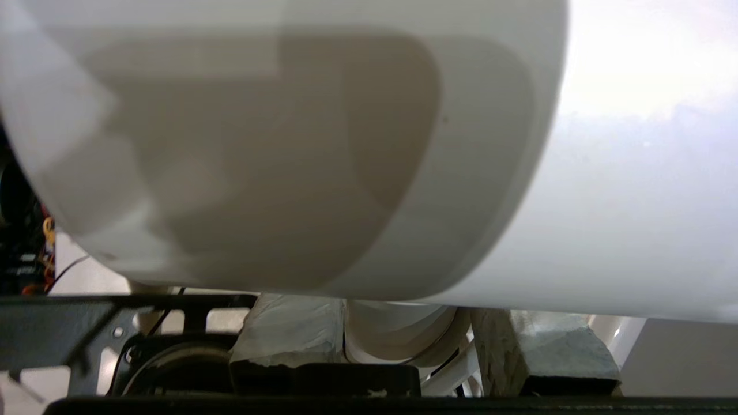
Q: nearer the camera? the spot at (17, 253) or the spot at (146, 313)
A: The spot at (146, 313).
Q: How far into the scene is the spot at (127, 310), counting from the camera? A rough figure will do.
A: Roughly 0.26 meters.
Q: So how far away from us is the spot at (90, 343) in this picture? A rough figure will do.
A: Roughly 0.26 meters.
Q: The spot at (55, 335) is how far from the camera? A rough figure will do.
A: Roughly 0.25 meters.
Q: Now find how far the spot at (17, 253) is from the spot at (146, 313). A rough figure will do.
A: Roughly 0.42 meters.
